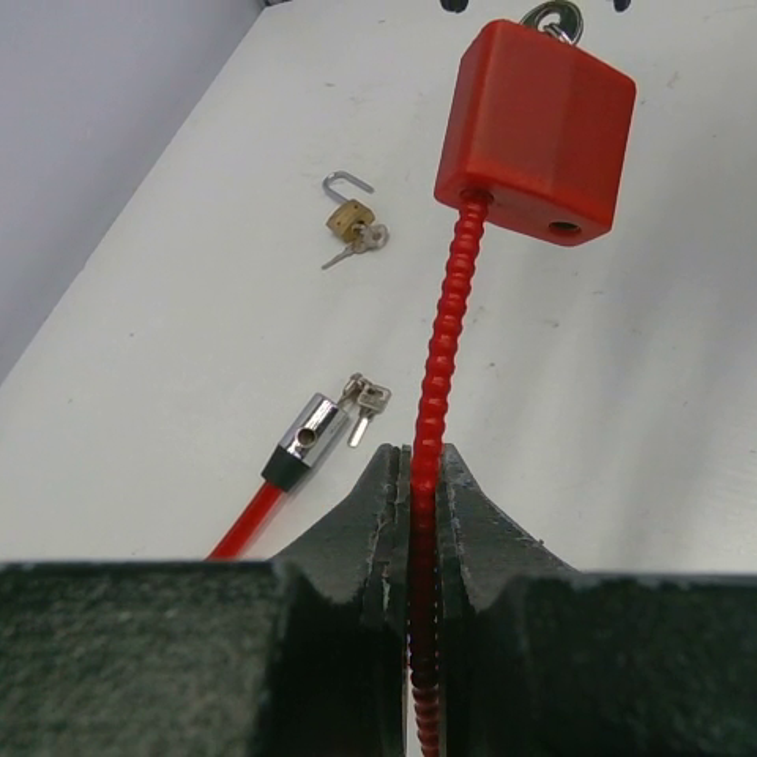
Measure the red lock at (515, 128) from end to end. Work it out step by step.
True span: about 3.3 cm
Edge pixels: (449, 115), (624, 151)
Span in the image = sqrt((624 - 449)^2 + (151 - 115)^2) = 179 px
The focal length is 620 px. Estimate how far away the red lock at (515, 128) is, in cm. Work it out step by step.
Depth = focal length * true span / span in the image = 620 * 3.3 / 179 = 11.4 cm
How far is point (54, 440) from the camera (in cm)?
50.5
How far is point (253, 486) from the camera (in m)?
0.392
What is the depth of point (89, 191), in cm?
65.0
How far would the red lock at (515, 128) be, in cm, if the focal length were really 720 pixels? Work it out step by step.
Depth = focal length * true span / span in the image = 720 * 3.3 / 179 = 13.3 cm
